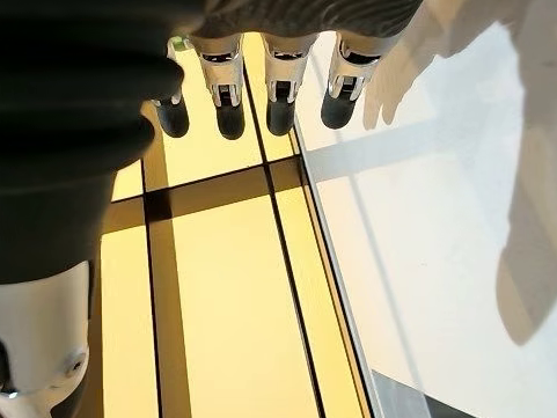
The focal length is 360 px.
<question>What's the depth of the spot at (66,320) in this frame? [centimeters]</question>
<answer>6.7</answer>
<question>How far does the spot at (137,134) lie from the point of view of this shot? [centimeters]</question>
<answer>6.2</answer>
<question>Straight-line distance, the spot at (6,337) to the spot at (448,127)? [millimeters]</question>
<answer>158</answer>
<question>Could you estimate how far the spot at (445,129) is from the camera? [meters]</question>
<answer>0.157</answer>
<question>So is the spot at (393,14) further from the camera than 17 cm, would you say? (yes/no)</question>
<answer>No</answer>
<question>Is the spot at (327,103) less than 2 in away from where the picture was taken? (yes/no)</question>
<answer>No</answer>
